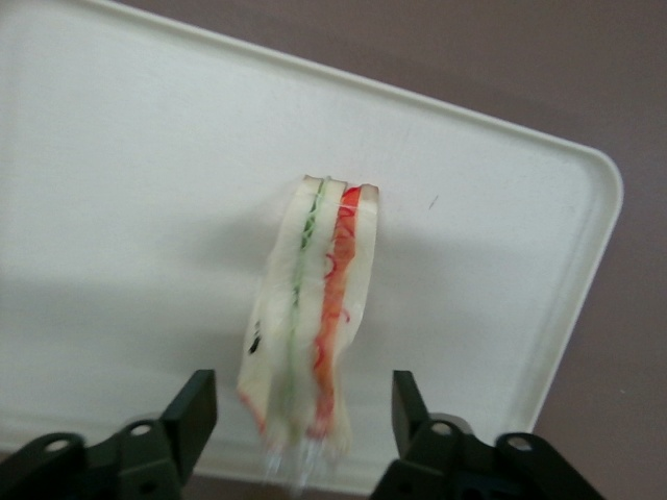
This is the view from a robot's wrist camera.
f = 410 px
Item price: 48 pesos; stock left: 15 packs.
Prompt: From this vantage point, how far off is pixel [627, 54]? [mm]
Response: approx. 243 mm

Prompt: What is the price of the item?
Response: 48 pesos

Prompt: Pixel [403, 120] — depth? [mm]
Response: approx. 237 mm

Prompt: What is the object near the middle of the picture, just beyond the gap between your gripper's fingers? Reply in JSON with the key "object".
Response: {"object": "sandwich"}

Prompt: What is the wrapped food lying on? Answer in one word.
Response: Tray

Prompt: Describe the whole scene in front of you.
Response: A wedge-shaped sandwich with green and red filling layers, wrapped in clear plastic, lies on a pale rectangular tray. The tray rests on a brownish surface, and the two black fingers of your gripper reach in from the bottom of the view.

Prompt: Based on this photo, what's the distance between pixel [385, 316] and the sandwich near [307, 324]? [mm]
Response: approx. 90 mm

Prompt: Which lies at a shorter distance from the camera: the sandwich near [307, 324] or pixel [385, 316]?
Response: the sandwich near [307, 324]

